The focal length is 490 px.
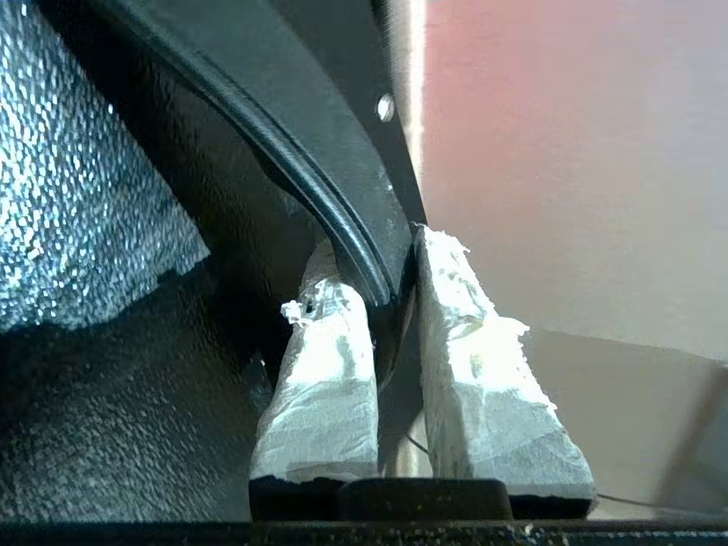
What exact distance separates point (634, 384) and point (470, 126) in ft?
0.771

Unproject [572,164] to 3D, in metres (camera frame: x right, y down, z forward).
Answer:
(0.139, -0.073, 0.329)

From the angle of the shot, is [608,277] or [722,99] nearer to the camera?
[722,99]

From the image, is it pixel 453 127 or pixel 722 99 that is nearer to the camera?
pixel 722 99

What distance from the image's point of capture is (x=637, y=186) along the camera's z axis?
0.313 metres

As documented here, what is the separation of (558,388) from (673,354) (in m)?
0.095

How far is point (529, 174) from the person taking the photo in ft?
1.138

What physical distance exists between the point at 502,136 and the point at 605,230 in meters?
0.096

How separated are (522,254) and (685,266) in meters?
0.105

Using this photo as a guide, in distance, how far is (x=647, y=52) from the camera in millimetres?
278

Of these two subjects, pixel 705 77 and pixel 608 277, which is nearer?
pixel 705 77

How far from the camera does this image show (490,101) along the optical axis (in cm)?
33.8

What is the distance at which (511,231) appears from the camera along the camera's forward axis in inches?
14.74

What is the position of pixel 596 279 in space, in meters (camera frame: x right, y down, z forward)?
(0.168, 0.005, 0.356)

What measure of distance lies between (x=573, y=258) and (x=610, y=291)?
1.37 inches

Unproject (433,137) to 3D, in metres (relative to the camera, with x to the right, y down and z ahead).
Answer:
(0.052, -0.103, 0.372)

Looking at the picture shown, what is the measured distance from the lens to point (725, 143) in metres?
0.280

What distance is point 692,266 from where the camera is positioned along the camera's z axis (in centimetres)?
31.9

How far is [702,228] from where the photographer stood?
1.003ft

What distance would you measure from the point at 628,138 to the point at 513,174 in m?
0.075

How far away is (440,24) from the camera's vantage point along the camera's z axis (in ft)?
1.084
